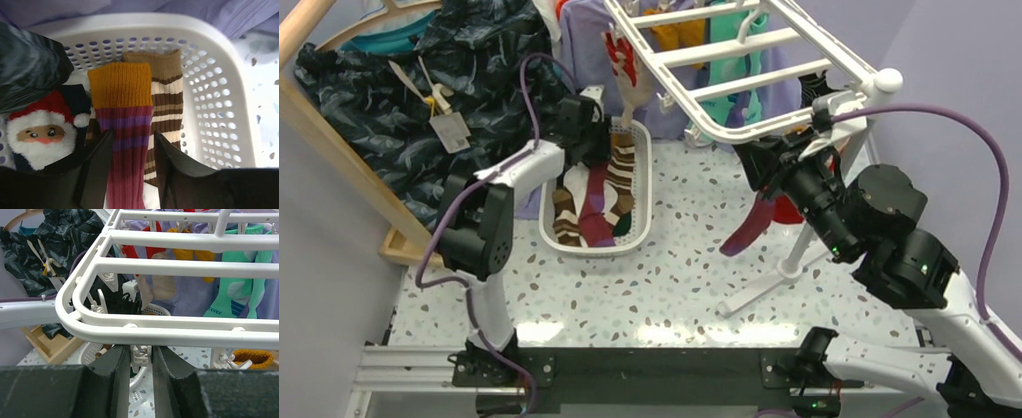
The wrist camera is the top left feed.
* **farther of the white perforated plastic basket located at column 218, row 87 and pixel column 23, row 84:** the white perforated plastic basket located at column 218, row 87
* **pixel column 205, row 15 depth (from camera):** 0.159 m
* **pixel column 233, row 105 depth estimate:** 0.165 m
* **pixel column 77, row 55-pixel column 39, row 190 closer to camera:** pixel column 39, row 190
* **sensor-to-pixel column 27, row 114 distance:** 0.146 m
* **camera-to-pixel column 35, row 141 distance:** 0.149 m
